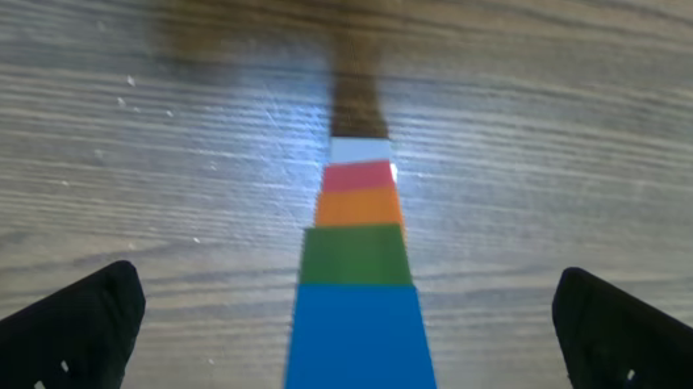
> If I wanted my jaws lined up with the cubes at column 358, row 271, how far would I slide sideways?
2 mm right
